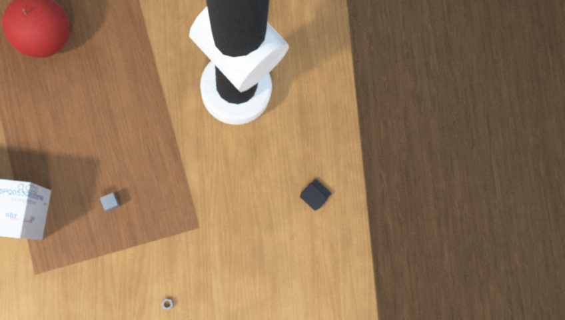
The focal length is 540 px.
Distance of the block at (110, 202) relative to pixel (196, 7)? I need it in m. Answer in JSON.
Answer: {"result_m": 0.306}
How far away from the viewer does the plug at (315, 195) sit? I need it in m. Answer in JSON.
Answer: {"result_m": 0.752}
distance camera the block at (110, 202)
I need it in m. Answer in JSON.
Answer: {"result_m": 0.711}
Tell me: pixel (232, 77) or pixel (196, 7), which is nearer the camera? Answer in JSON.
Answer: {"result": "pixel (232, 77)"}
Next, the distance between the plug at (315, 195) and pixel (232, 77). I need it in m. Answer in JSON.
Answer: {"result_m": 0.242}
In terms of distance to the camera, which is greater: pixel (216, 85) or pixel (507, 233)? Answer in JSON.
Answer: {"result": "pixel (507, 233)"}
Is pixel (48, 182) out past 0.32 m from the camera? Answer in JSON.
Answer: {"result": true}
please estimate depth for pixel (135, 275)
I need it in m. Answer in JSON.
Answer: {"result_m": 0.716}
